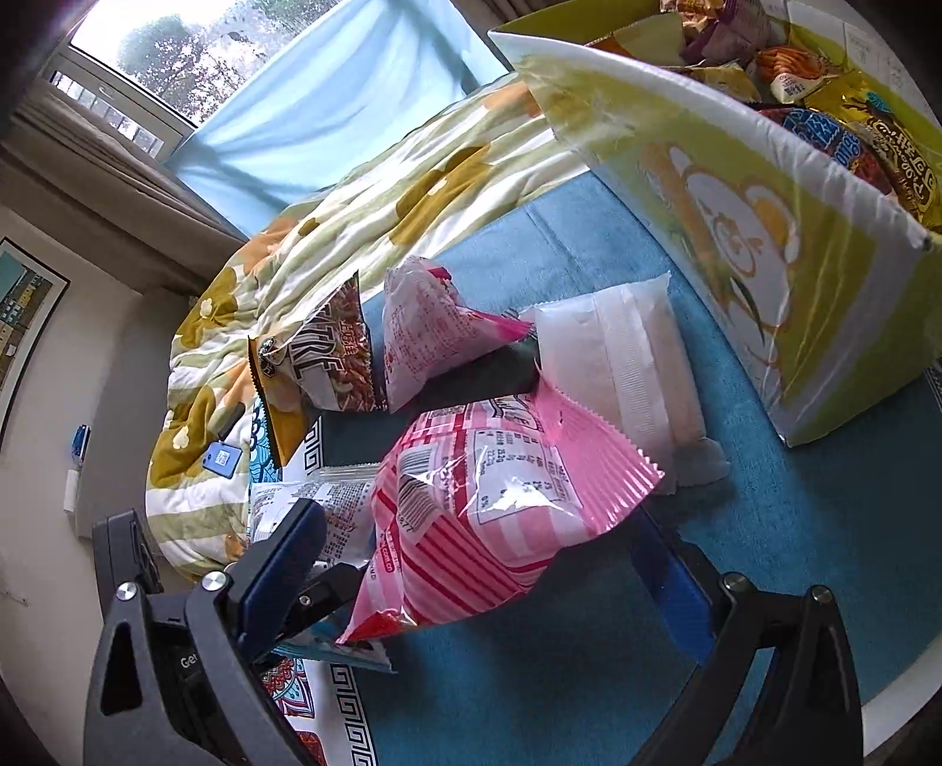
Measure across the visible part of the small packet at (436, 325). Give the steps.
True size ≈ 6.3 cm
Endpoints: (401, 264), (459, 365)
Apparent size = √((459 - 401)² + (365 - 264)²) = 116 px
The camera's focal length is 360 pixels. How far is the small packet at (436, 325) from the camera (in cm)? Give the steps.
Depth = focal length × true size / apparent size = 360 × 6.3 / 116 = 19.6 cm
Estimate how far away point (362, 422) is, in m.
0.248
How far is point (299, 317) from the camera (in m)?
0.767
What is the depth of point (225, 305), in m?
0.918
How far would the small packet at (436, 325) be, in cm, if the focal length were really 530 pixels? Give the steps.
Depth = focal length × true size / apparent size = 530 × 6.3 / 116 = 28.8 cm
